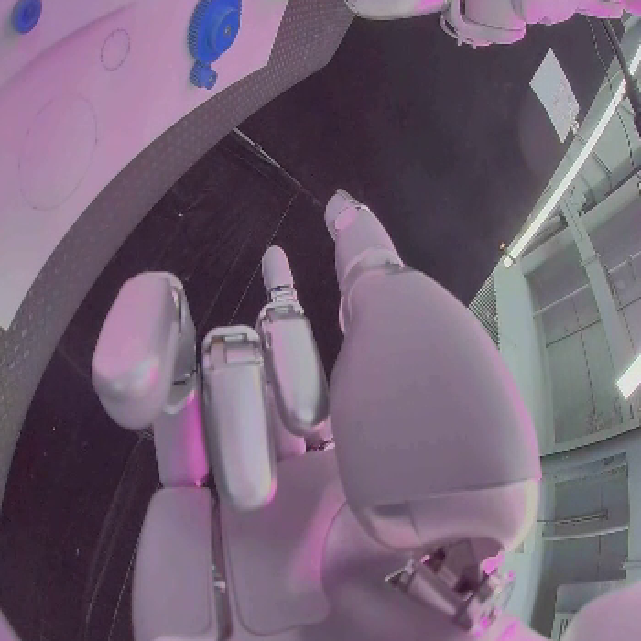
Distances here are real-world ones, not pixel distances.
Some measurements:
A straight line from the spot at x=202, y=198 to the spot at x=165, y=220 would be 142mm long.
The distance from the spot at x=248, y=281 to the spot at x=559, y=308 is 3328mm.
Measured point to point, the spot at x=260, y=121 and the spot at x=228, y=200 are 297mm apart.
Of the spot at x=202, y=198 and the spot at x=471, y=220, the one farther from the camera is the spot at x=471, y=220.
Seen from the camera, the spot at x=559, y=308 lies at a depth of 2079mm.
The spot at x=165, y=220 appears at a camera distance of 691mm.
